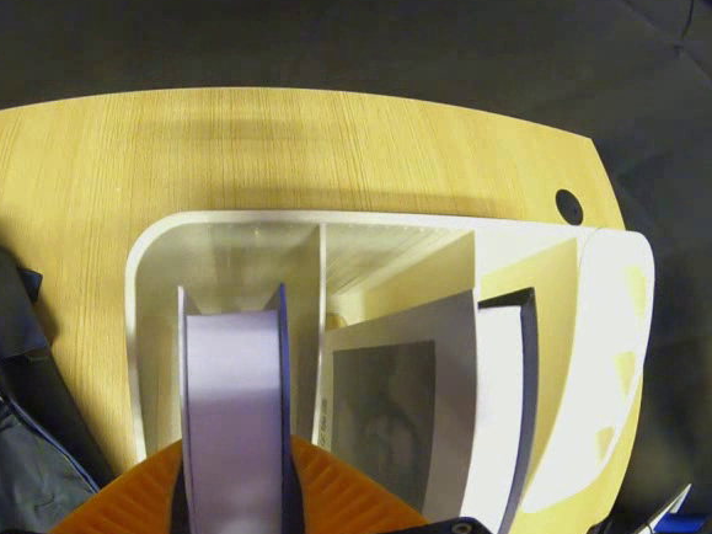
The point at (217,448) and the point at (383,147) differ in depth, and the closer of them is the point at (217,448).
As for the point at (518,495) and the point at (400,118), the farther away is the point at (400,118).
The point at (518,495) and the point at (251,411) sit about 4 in from each other.
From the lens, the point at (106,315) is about 12 in away.
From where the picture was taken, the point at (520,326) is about 5 in away.
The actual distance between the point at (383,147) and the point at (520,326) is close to 13 in.
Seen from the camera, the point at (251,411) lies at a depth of 4 in.
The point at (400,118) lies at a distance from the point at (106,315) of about 16 in.
